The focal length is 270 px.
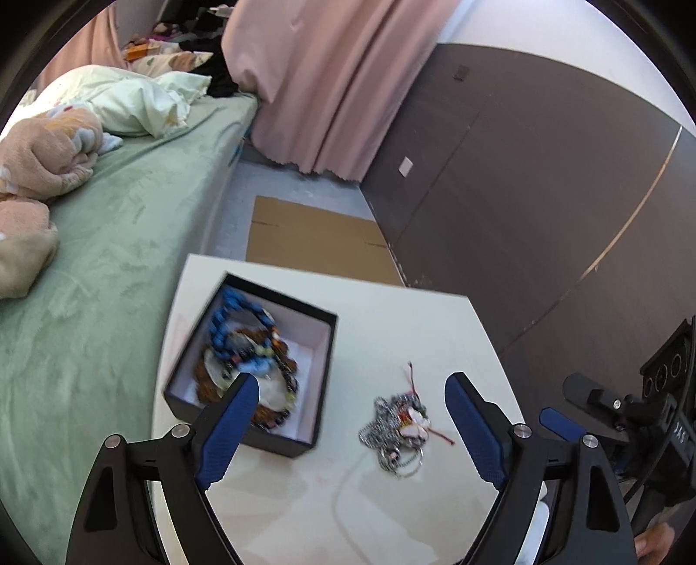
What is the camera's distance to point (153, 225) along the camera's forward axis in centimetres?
27.3

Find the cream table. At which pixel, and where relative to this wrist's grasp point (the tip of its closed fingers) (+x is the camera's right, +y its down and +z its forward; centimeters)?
(392, 313), offset (5.5, -2.0, 21.2)

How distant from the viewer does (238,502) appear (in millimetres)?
142

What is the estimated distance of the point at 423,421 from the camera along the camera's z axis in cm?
24.4

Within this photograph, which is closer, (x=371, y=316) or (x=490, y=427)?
(x=490, y=427)

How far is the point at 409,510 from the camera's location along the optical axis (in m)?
0.18

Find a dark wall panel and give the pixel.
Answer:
[544, 196]

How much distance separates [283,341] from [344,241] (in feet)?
3.31

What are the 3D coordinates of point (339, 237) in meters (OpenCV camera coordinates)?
(-0.047, -0.297, 1.216)

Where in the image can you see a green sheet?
(109,244)

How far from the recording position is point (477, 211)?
2.702 ft

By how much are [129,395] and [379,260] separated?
1.14 m

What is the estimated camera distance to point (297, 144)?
1.34m

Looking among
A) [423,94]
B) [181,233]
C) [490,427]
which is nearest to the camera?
[490,427]

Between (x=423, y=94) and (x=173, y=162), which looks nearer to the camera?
(x=173, y=162)

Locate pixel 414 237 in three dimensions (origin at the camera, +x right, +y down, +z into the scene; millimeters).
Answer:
(286, -290, 1145)

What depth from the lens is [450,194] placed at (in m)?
0.95

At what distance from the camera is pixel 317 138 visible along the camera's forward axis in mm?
1288

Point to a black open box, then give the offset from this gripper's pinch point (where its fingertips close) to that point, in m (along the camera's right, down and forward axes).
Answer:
(324, 348), offset (-0.020, 0.003, 0.084)

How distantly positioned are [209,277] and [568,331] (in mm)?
753

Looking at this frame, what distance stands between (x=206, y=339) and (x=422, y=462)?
22.6cm
